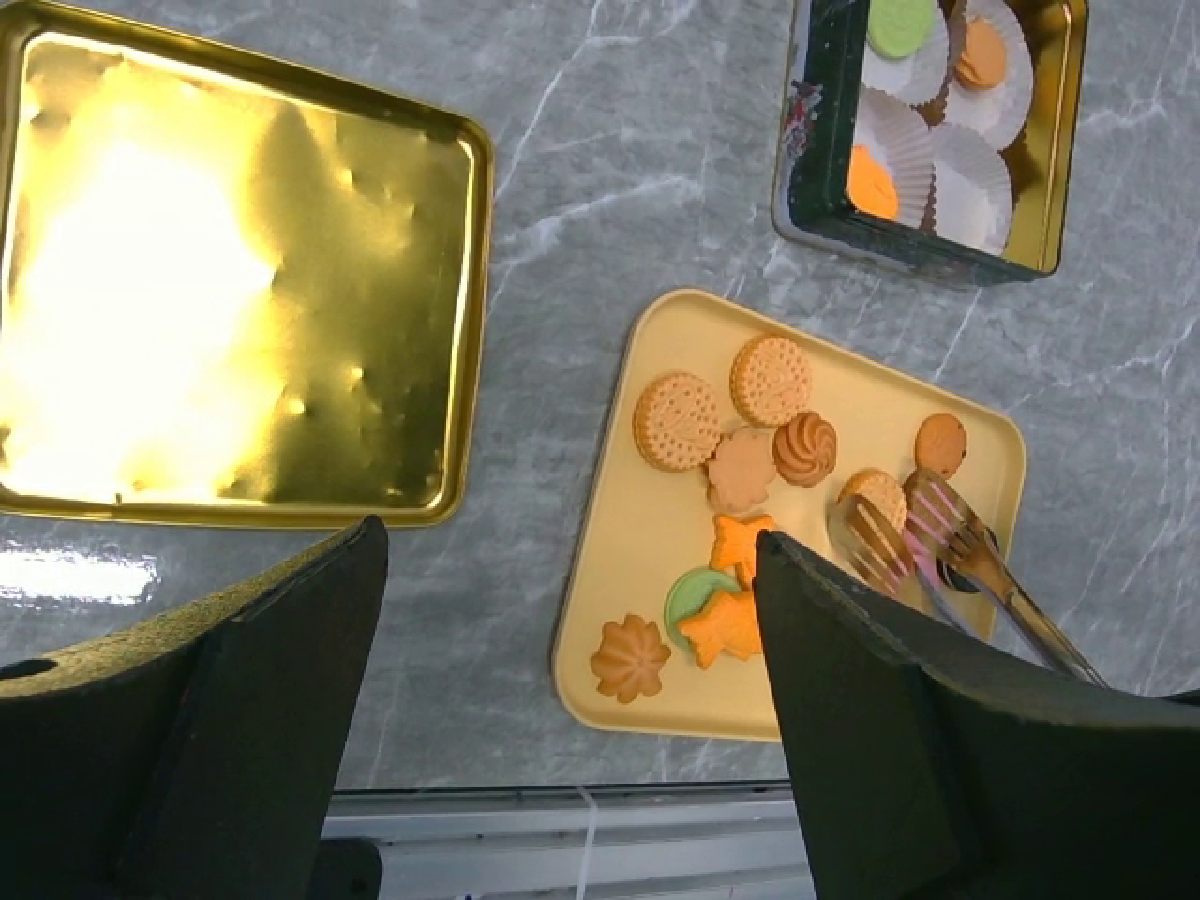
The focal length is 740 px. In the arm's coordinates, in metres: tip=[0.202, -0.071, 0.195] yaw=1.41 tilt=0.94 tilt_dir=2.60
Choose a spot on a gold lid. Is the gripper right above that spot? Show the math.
Gold lid: at (225, 282)
Spot straight below the gripper: (386, 481)
Error right in the image ≈ -0.062 m
Error up in the image ≈ 0.079 m
Image right, in the arm's axes = (cos(yaw), sin(yaw)) = (cos(1.41), sin(1.41)) = (0.160, 0.987)
Image up, in the arm's axes = (-sin(yaw), cos(yaw)) = (-0.987, 0.160)
Move = error right × image right + error up × image up = -0.062 × (0.160, 0.987) + 0.079 × (-0.987, 0.160) = (-0.088, -0.049) m
Target = tip + move = (0.202, -0.071) + (-0.088, -0.049) = (0.114, -0.120) m
Length of the move = √((-0.088)² + (-0.049)²) = 0.101 m
Lined up (within 0.02 m)? 0.101 ≥ 0.02, so no
